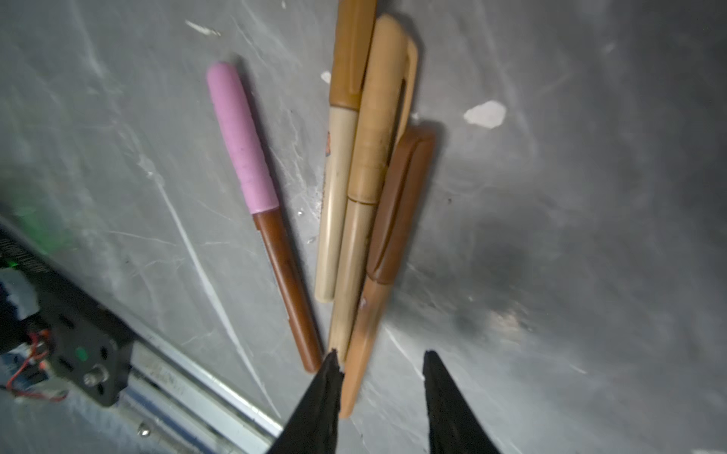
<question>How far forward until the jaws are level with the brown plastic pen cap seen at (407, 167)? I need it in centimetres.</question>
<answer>2.4 cm.</answer>
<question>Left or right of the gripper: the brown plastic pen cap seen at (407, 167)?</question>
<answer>Right.</answer>
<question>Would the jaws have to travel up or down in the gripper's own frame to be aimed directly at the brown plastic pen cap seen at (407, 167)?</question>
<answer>Up.</answer>
